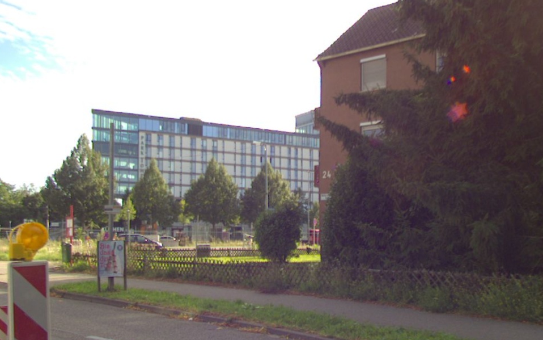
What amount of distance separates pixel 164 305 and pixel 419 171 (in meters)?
6.67

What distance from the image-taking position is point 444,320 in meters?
9.27

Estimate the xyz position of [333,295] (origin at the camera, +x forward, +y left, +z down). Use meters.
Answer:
(12.22, -1.35, 2.66)

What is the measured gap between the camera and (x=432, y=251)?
13512mm

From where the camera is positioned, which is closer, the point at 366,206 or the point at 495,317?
the point at 495,317

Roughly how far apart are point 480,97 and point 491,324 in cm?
607

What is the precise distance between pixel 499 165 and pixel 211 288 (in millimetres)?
7572

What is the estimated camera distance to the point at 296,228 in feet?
76.1

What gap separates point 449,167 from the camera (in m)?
12.7

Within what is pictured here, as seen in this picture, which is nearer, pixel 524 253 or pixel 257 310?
pixel 257 310

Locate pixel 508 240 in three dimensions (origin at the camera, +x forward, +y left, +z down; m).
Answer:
(11.20, -4.62, 1.36)

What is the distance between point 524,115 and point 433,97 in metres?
2.03

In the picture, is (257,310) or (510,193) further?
(510,193)

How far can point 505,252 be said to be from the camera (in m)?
11.3

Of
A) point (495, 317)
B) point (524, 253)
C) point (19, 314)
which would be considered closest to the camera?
point (495, 317)

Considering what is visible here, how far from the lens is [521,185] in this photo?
12569 mm

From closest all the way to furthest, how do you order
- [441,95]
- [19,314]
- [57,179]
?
[19,314], [441,95], [57,179]

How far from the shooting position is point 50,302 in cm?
1246

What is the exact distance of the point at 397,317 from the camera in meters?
9.66

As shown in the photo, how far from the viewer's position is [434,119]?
13.6 metres

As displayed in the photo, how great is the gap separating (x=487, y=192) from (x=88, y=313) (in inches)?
329

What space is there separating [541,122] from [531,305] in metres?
5.15

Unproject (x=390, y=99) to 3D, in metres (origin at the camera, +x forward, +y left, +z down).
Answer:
(15.95, -3.25, -1.87)
